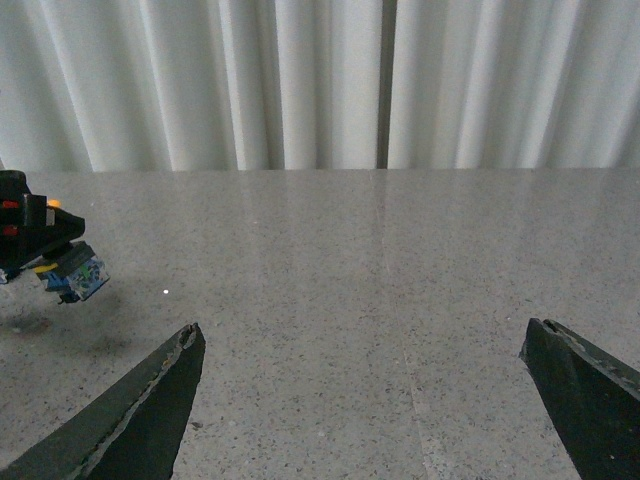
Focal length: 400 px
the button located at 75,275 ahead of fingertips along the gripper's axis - 0.168 metres.
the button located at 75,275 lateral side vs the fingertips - Left.
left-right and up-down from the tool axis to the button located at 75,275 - Left: 0.192 metres, down: 0.099 metres.
